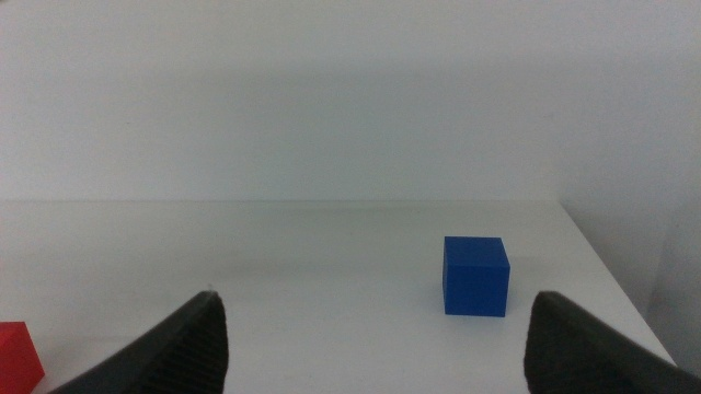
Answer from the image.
How far away from the viewer does the red cube at column 20, row 366 sit? In camera coordinates, the red cube at column 20, row 366 has a depth of 34.8cm.
Hey, is the blue cube at column 475, row 262 within 68cm of your fingertips right now? Yes.
Identify whether the red cube at column 20, row 366 is left or right of the gripper in the image. To line up with the red cube at column 20, row 366, the gripper must shift left.
What is the up/down distance the TCP must travel in the tool frame to align with the red cube at column 20, row 366? To bring the jaws onto the red cube at column 20, row 366 vertically in the wrist view, the gripper should travel 15.9cm down.
